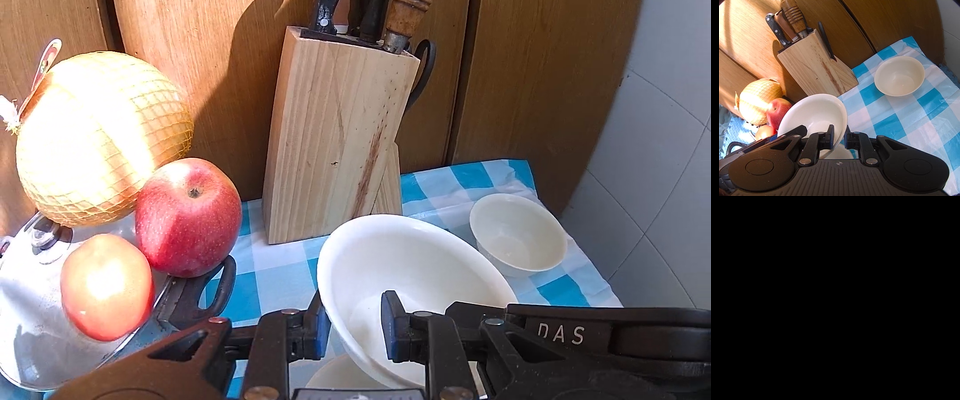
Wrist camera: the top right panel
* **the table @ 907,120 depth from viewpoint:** 0.187 m
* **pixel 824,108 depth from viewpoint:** 0.170 m
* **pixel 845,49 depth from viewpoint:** 0.319 m
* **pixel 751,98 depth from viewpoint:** 0.245 m
